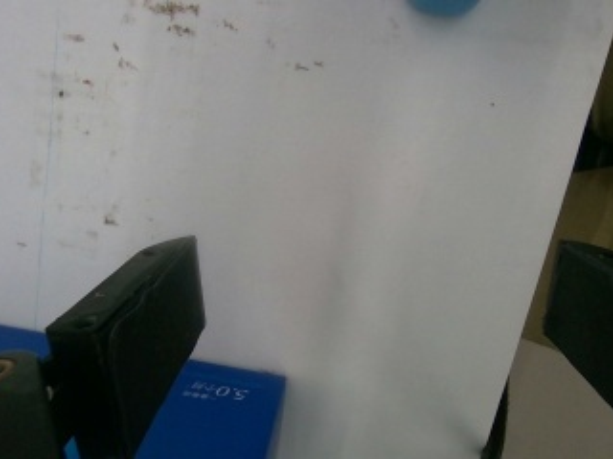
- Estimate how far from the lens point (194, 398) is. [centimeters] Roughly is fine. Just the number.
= 23
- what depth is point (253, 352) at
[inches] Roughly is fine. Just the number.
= 10
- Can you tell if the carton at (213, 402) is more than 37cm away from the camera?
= No
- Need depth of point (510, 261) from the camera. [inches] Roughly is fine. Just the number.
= 9
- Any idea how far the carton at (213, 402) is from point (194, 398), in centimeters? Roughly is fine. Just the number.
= 1
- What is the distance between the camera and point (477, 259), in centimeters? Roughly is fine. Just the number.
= 24
